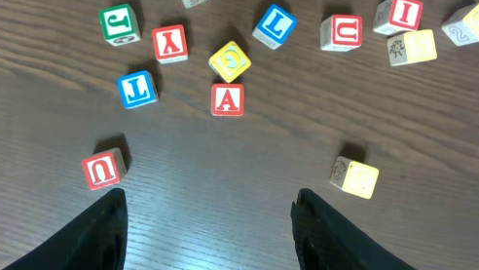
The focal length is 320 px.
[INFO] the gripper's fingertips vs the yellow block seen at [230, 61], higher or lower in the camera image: Lower.
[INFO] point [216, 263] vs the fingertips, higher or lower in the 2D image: Lower.
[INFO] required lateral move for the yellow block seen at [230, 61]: Right.
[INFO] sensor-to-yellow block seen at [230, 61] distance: 304 millimetres.
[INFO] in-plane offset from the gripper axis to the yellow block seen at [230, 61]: Right 22 millimetres and down 33 millimetres.
